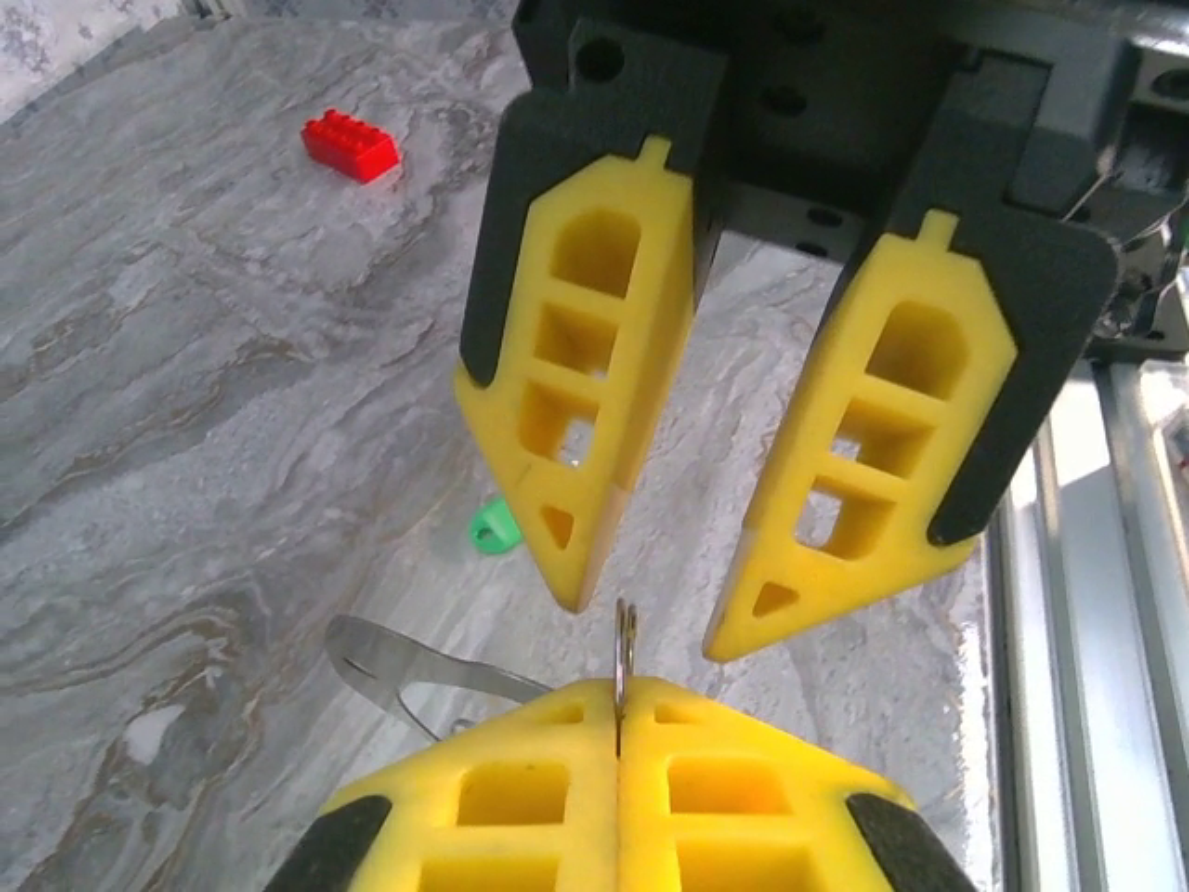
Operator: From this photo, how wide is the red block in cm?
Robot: ~3.7 cm
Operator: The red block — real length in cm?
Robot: ~7.0 cm
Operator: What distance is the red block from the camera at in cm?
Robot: ~47.1 cm
